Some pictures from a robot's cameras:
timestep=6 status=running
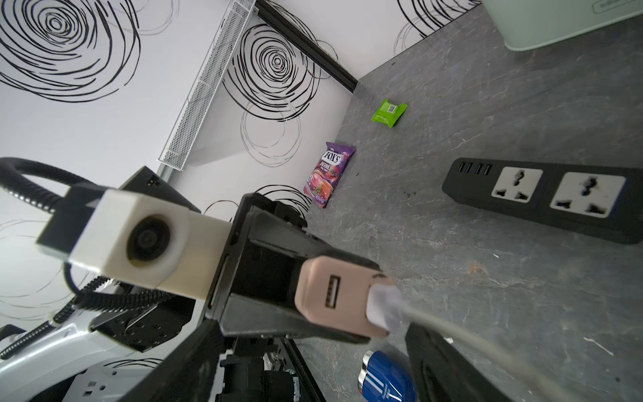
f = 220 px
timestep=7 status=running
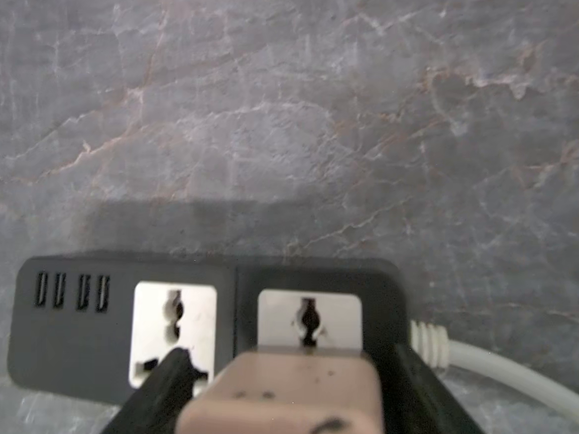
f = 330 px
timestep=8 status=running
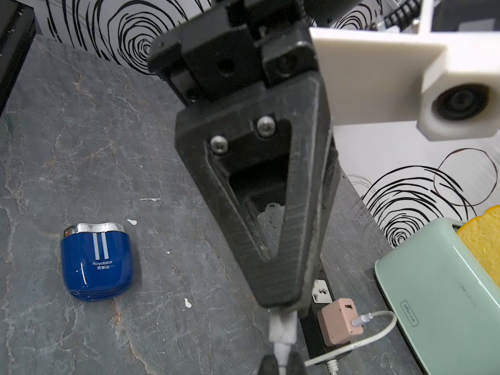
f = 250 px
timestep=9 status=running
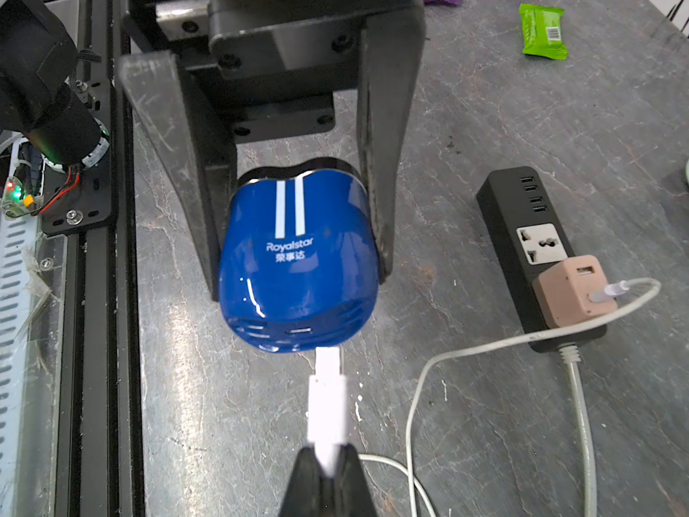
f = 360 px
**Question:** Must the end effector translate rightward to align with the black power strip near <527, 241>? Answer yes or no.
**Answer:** yes

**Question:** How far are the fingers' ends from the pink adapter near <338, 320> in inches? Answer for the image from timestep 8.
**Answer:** about 8.6in

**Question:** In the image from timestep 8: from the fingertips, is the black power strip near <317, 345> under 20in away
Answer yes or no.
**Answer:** yes

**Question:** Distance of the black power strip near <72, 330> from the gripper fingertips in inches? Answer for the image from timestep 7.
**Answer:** about 3.7in

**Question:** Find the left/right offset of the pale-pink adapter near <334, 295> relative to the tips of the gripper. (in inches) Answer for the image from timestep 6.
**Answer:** 0.3in to the right

